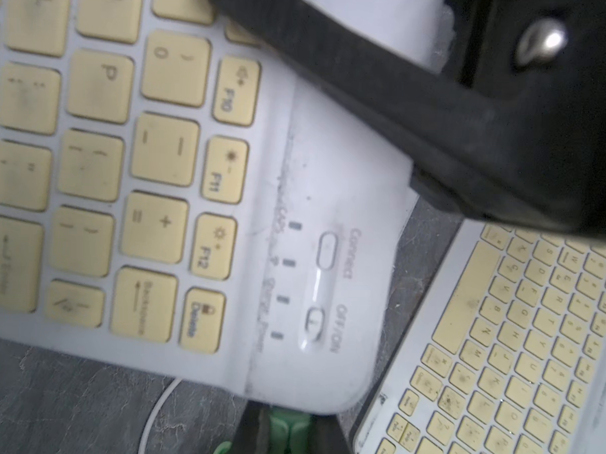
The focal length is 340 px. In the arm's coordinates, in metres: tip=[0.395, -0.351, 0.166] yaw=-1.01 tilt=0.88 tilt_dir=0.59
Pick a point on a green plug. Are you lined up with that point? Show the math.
Green plug: at (286, 451)
Spot straight below the gripper: (290, 399)
Offset right in the image ≈ 0.001 m
Offset up in the image ≈ -0.009 m
Image right, in the arm's axes = (cos(yaw), sin(yaw)) = (cos(-1.01), sin(-1.01)) = (0.532, -0.847)
Image up, in the arm's axes = (-sin(yaw), cos(yaw)) = (0.847, 0.532)
Move = offset right × image right + offset up × image up = 0.001 × (0.532, -0.847) + (-0.009) × (0.847, 0.532) = (-0.007, -0.006) m
Target = tip + move = (0.395, -0.351) + (-0.007, -0.006) = (0.388, -0.357) m
Distance to move = √((-0.007)² + (-0.006)²) = 0.009 m
Lined up (within 0.02 m)? 0.009 < 0.02, so yes
